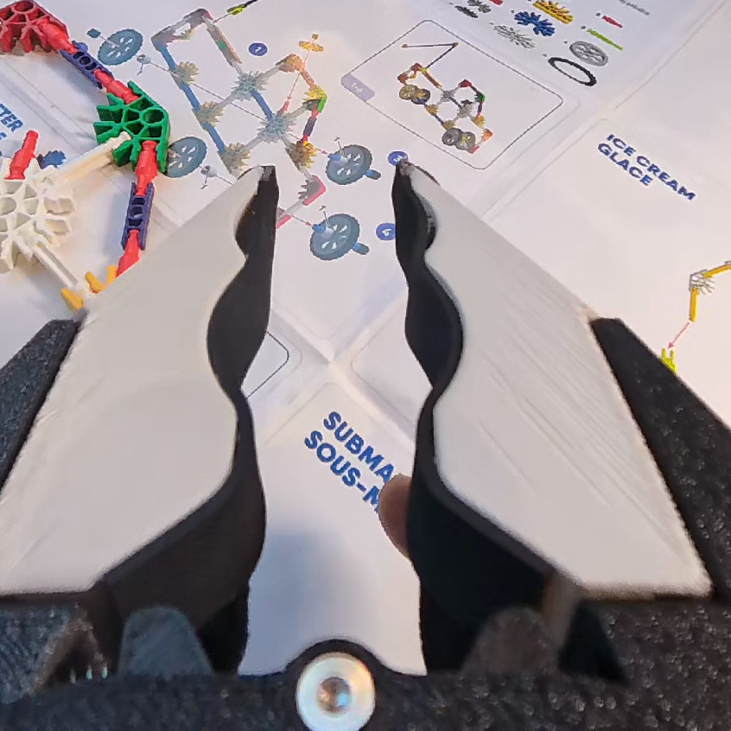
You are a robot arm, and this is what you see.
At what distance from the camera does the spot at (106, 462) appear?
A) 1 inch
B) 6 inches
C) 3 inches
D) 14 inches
C

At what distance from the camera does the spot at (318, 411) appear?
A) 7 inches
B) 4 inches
A

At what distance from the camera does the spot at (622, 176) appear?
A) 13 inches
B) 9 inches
B

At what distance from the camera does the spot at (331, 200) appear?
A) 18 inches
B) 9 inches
B

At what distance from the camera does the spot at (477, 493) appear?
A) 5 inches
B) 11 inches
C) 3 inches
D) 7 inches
C

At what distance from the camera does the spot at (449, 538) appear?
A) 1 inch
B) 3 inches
B

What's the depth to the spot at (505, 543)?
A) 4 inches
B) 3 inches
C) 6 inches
B

